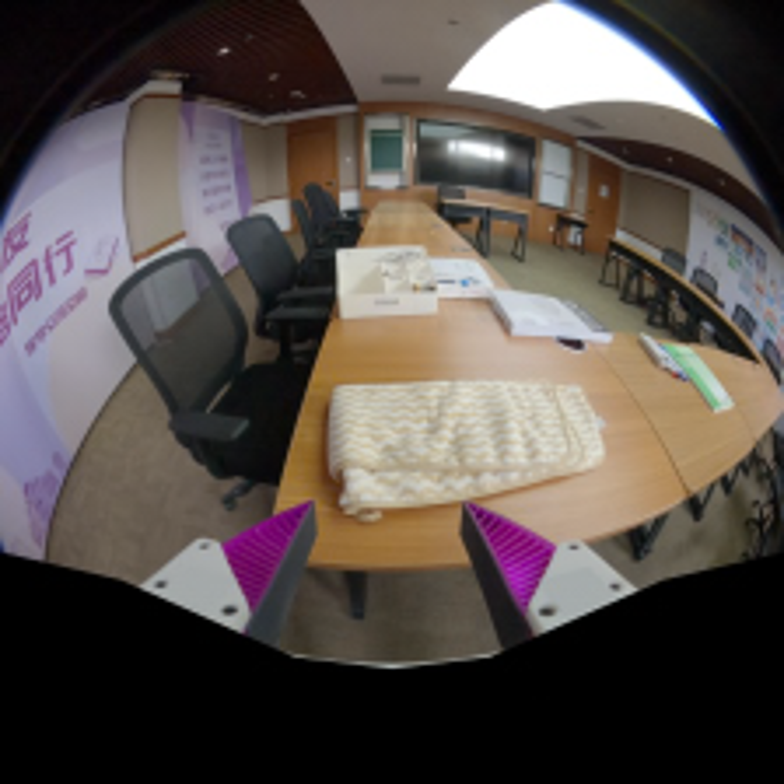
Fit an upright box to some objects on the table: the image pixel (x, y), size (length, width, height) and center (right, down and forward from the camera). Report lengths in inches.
folded cream striped towel: [390, 446]; [14.8, 7.0, 1.4]; [4.5, 2.0, 14.7] in

